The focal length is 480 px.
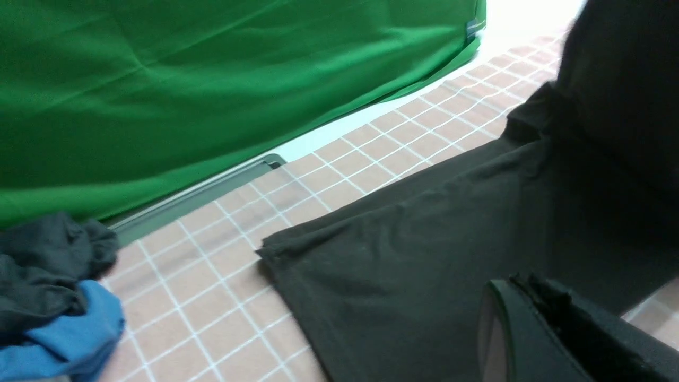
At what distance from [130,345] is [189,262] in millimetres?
102

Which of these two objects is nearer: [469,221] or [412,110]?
[469,221]

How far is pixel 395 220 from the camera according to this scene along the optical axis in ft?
1.677

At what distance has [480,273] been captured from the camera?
18.23 inches

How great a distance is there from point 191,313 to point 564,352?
43.4cm

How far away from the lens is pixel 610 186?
1.651 ft

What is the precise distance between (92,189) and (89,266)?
0.103 meters

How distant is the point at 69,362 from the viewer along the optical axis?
1.234 feet

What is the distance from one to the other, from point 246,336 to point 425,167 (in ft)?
0.983

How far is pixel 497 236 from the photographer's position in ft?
1.585

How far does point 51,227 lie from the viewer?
18.56 inches

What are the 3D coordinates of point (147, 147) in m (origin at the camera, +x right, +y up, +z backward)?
(-0.228, 0.058, -0.563)

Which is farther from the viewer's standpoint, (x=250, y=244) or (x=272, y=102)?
(x=272, y=102)

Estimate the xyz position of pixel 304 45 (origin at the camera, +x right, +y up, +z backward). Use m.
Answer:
(-0.048, 0.197, -0.625)

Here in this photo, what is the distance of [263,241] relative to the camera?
0.521 m

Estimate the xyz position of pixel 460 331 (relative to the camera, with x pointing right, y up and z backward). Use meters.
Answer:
(0.106, -0.120, -0.427)

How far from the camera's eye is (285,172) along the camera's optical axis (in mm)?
621

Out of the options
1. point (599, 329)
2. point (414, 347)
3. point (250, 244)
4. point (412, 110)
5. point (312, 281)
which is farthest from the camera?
point (412, 110)

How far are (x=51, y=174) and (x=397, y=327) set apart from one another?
1.306 feet

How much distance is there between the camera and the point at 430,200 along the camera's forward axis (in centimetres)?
52.0

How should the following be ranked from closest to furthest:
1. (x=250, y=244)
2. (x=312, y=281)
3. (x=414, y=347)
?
(x=414, y=347), (x=312, y=281), (x=250, y=244)

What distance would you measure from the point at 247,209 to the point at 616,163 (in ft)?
1.353

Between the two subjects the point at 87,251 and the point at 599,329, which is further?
the point at 87,251
